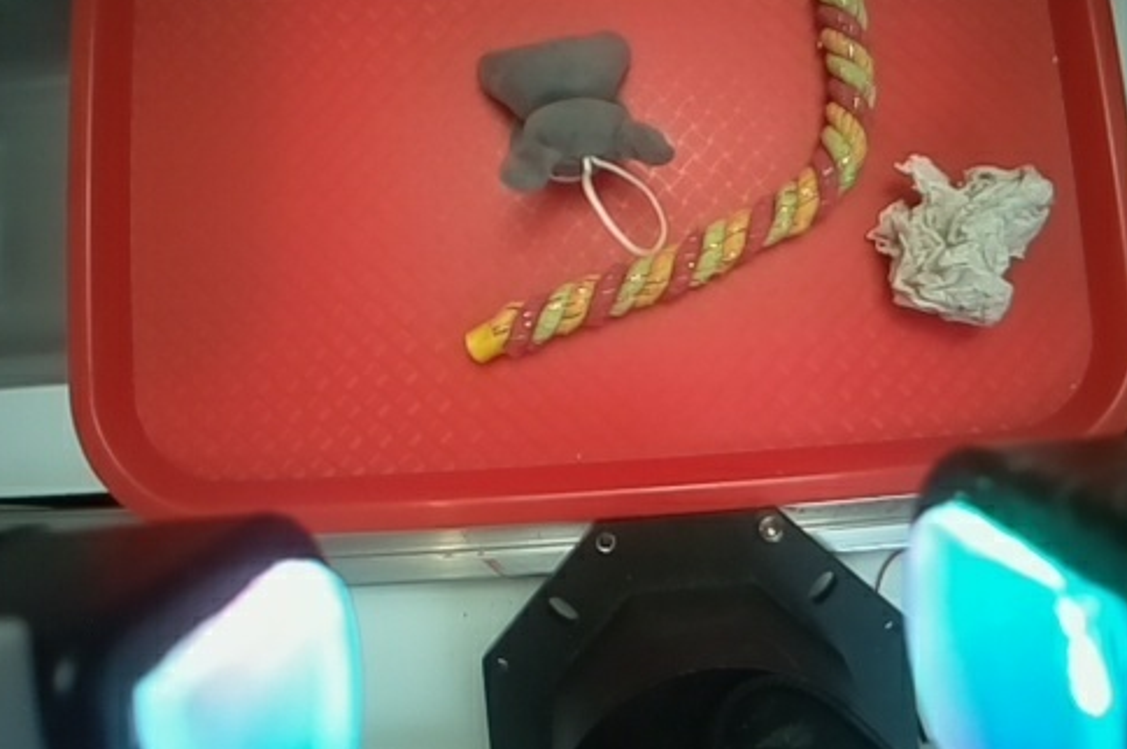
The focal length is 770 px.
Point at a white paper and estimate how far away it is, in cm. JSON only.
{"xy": [962, 243], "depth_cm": 26.6}
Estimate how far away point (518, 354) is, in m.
0.285
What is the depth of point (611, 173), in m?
0.294
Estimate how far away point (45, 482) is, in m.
0.282
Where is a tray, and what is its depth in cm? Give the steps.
Location: (108, 189)
Edges: (70, 167), (1120, 100)
Size in the image = sqrt((1120 - 70)^2 + (167 - 100)^2) = 1052 px
Physical size ≈ 40.2 cm
Depth = focal length * physical size / size in the image = 770 * 40.2 / 1052 = 29.4 cm
